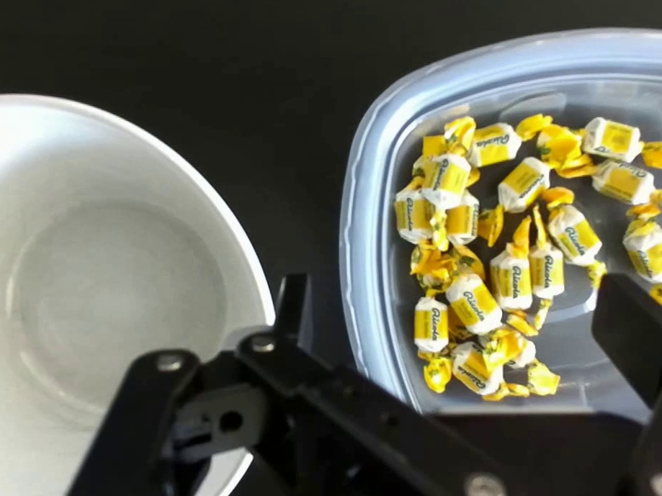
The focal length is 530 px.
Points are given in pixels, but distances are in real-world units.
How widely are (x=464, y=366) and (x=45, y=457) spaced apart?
0.588 ft

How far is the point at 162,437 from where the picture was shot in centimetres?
8.9

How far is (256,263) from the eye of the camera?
0.17 metres

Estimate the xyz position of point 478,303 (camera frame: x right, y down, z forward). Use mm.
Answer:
(65, 24, 230)

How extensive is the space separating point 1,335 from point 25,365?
1.7 centimetres

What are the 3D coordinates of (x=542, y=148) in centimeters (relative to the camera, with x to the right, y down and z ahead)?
(9.4, -4.4, 23.0)

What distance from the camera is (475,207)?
231mm

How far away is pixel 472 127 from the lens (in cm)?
22.2

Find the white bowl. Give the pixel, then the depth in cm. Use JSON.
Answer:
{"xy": [117, 290], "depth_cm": 24.6}

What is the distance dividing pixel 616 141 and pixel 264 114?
0.16 metres

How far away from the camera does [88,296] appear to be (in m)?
0.25

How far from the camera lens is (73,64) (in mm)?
251

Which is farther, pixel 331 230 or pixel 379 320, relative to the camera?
pixel 331 230

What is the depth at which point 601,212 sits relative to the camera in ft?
0.78

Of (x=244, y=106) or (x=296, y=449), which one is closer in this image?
(x=296, y=449)

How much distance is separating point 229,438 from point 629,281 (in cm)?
11.4

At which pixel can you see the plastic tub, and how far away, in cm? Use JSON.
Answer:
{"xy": [365, 240], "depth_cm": 20.3}

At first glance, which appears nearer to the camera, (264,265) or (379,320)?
(379,320)

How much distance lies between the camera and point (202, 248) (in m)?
0.24
